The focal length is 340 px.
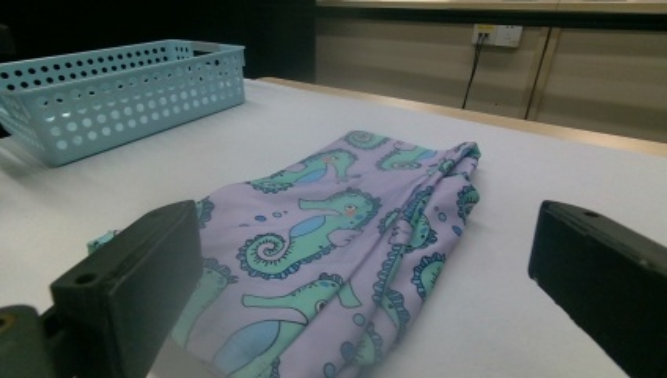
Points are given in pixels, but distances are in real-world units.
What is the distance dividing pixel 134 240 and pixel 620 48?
5.056ft

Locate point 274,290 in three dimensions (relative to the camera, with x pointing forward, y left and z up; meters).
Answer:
(0.180, 0.030, -0.053)

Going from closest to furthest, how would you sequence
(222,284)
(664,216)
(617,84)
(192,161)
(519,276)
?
(222,284)
(519,276)
(664,216)
(192,161)
(617,84)

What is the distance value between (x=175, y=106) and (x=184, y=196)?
19.3 cm

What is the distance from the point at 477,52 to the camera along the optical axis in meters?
1.35

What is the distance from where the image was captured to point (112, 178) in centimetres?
34.5

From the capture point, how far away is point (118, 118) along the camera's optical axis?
39.6 centimetres

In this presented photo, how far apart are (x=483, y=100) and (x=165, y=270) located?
155.6cm

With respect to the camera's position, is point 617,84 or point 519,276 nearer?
point 519,276

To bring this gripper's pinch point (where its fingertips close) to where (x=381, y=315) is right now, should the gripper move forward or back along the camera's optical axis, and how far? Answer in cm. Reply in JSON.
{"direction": "forward", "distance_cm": 6.8}

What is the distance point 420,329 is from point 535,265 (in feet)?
0.38

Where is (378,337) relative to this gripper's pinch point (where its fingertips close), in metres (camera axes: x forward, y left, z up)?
(0.060, -0.014, -0.067)

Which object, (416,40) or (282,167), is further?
(416,40)

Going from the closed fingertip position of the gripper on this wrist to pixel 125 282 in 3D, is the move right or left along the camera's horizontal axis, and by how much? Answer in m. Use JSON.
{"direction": "left", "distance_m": 0.045}

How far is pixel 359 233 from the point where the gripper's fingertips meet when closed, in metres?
0.12

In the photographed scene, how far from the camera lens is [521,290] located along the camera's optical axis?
210 mm

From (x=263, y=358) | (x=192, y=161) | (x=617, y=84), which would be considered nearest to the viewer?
(x=263, y=358)

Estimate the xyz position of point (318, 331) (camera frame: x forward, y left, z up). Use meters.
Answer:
(0.160, 0.006, -0.066)

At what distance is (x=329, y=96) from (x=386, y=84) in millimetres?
1147

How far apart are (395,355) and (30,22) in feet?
2.95

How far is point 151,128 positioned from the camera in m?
0.43

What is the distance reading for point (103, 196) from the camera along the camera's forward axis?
1.038 ft

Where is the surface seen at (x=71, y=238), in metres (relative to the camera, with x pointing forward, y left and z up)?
(0.262, 0.202, -0.038)

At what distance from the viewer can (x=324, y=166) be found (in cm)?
32.8

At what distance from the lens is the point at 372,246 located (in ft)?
0.71

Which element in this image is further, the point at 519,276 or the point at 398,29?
the point at 398,29

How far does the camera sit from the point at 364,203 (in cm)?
27.4
